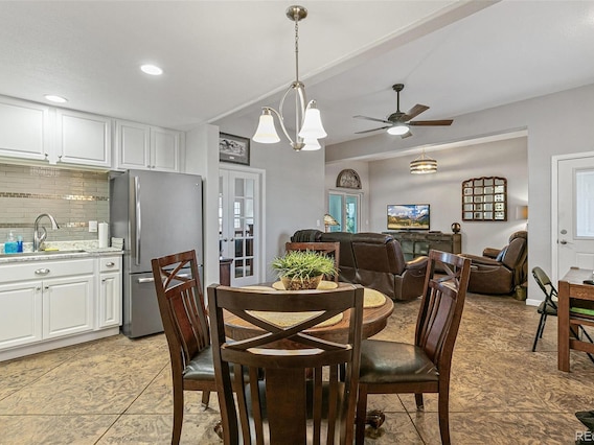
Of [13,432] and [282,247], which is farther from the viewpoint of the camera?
[282,247]

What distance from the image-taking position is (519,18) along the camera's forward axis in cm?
256

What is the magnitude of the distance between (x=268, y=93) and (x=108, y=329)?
114 inches

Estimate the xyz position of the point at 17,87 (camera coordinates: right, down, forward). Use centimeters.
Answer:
(-240, -117, 288)

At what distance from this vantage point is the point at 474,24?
266 centimetres

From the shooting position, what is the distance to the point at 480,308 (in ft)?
14.3

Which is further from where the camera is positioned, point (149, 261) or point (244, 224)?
point (244, 224)

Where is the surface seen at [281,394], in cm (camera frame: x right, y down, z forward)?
(-5, 55, 104)

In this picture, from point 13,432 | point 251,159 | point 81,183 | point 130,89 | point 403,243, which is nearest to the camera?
point 13,432

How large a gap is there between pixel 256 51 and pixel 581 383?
3.38 metres

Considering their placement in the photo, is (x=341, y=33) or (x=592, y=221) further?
(x=592, y=221)

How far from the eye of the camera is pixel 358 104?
15.2ft

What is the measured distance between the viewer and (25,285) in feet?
9.55

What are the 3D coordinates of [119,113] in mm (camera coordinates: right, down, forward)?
(-1892, -1171, 3545)

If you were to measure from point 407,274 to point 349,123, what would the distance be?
109 inches

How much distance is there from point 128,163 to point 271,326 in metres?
3.45

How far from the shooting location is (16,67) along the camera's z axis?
2.54 m

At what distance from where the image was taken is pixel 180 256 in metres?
1.95

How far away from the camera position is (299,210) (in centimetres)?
582

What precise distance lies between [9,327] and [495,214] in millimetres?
8125

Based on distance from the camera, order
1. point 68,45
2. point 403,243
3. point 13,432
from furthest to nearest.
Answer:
point 403,243 → point 68,45 → point 13,432

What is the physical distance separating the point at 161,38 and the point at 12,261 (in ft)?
7.44

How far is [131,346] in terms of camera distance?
321cm
